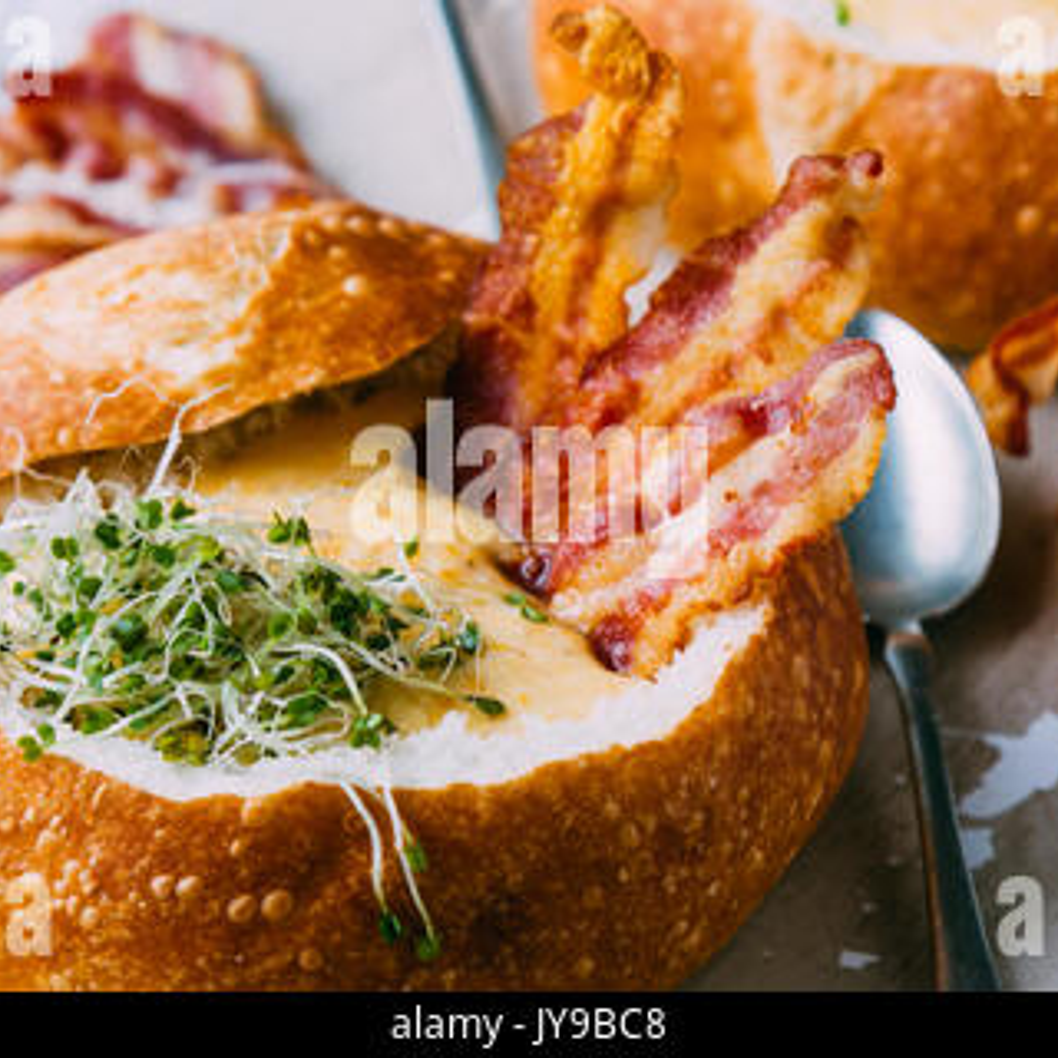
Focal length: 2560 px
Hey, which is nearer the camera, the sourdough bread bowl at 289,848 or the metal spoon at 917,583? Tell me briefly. The sourdough bread bowl, by the look of it.
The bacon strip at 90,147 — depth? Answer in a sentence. I'd say 48.2 cm.
